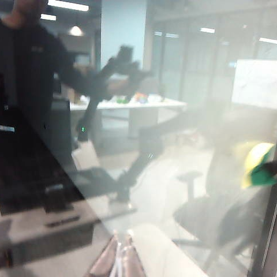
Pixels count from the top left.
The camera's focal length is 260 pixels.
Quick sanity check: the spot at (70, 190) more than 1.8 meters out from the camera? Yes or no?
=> no
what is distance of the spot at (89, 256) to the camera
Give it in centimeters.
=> 94.9 centimeters
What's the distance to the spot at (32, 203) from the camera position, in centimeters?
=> 119.1 centimeters
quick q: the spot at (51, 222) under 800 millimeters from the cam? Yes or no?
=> no
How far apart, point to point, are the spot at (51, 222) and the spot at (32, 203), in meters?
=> 0.156 meters
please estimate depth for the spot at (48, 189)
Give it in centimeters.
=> 114.5 centimeters
